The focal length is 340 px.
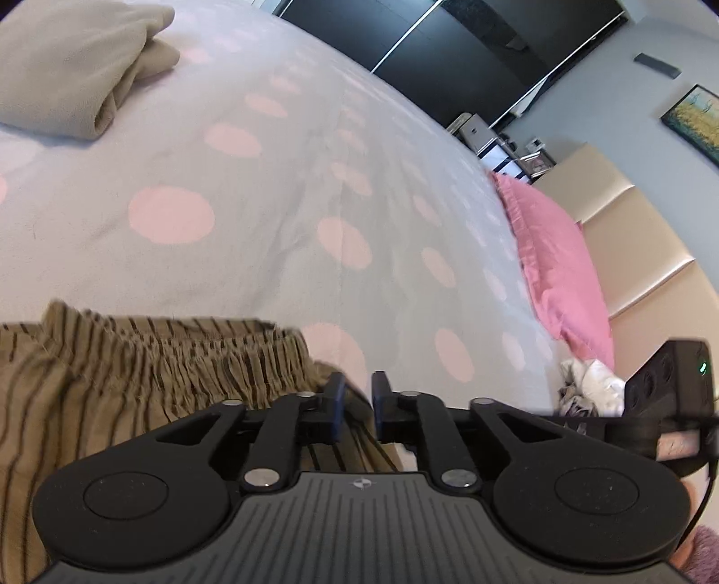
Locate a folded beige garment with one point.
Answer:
[77, 68]

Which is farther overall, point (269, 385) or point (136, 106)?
point (136, 106)

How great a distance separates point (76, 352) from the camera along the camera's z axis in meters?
0.121

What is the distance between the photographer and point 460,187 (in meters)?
0.859

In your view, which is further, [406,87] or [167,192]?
[406,87]

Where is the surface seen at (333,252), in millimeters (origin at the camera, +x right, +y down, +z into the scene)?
(-33, -56, 355)

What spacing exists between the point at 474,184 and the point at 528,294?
44.4 cm

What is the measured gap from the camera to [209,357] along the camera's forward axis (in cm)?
17.5

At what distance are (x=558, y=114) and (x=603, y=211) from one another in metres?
0.982

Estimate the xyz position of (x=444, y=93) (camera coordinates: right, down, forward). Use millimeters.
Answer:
(538, -1409, 1873)

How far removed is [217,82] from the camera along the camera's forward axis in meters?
0.396

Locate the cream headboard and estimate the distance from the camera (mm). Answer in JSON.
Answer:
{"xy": [638, 252], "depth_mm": 936}

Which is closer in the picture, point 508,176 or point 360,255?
point 360,255

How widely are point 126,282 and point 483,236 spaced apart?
720 mm

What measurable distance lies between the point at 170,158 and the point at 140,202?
0.074 meters

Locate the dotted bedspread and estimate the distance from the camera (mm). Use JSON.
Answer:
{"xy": [279, 216], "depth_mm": 330}

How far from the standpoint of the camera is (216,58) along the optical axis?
43.9 cm

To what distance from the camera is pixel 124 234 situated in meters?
0.202

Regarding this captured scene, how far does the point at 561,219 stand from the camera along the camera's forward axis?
1005 millimetres

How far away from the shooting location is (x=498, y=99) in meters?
1.869

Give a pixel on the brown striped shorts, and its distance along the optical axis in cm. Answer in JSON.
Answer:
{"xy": [148, 387], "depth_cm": 14.8}
